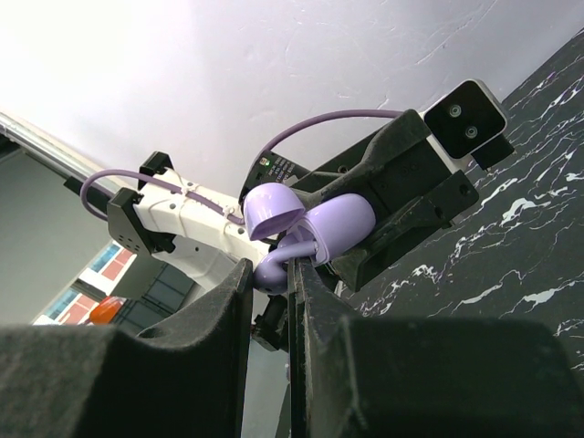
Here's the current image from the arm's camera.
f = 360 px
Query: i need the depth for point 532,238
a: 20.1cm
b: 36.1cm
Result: b
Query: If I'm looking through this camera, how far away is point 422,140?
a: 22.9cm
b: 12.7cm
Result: a
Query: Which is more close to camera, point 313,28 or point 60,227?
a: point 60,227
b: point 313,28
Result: b
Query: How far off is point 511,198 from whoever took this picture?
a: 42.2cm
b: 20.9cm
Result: a
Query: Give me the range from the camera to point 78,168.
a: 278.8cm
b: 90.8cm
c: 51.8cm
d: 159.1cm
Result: b
